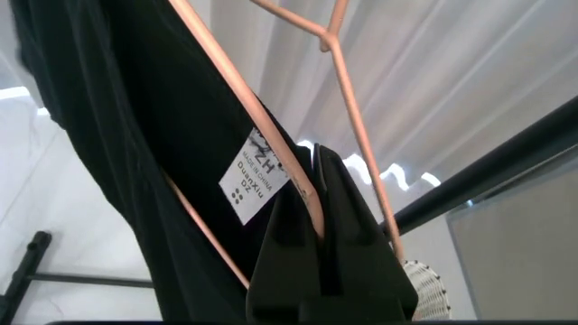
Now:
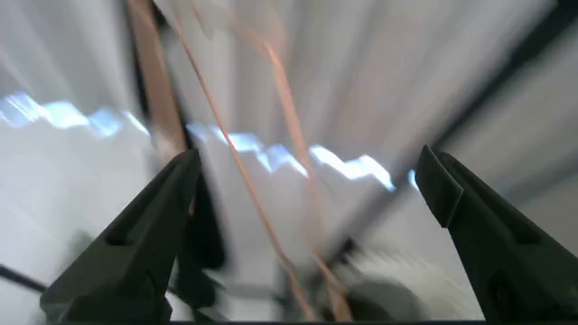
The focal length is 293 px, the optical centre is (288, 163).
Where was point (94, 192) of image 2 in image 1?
[48, 182]
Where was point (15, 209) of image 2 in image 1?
out of view
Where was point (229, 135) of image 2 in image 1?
hidden
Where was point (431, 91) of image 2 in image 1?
[423, 78]
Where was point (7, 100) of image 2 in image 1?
out of view
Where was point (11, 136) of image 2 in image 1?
out of view
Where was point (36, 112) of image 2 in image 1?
out of view
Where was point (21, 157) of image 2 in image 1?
out of view
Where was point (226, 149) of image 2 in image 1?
hidden
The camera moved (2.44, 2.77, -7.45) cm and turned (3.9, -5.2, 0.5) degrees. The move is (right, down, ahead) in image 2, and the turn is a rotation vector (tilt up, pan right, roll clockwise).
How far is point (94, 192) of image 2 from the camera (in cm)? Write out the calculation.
Match in image 1: (48, 182)
Lens distortion: small
Corrected for the turn = (48, 182) rotated by (-3.9, 5.2, -0.5) degrees = (88, 202)
Disparity in y = 202 - 192 = 10 px
Pixels from centre = 202 - 163 = 39 px
Depth = (focal length × move down - pixels from centre × move ahead) / disparity = (293 × 2.77 - 39 × (-7.45)) / 10 = (811.61 - (-290.55)) / 10 = 1102.16 / 10 = 110.2 cm
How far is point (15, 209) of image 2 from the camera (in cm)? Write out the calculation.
Match in image 1: out of view, so can't triangulate
Estimated depth ≈ 103.0 cm
